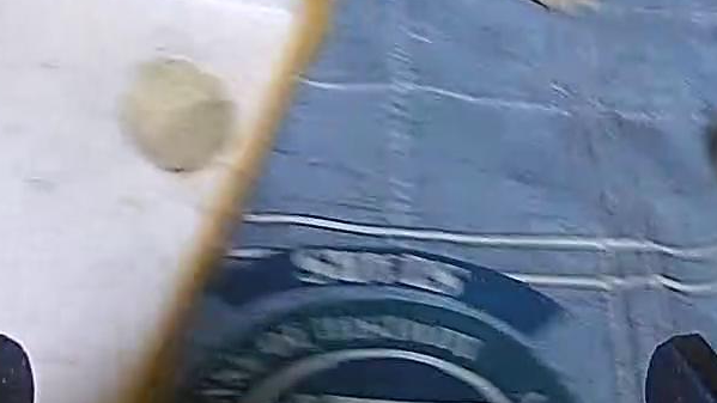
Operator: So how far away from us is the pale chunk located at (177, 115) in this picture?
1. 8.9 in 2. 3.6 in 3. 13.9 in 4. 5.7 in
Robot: 1
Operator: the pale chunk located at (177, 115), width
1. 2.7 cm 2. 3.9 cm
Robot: 2
